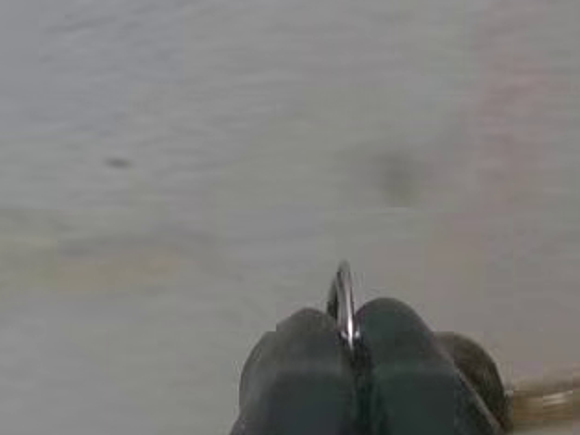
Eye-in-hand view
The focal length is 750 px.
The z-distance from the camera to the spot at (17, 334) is 0.261 metres.
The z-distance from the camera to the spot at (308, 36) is 0.222 metres.
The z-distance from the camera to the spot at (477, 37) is 0.222 metres.
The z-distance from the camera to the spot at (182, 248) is 0.248 metres.
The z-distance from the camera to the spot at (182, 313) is 0.258 metres.
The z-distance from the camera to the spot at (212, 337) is 0.262 metres.
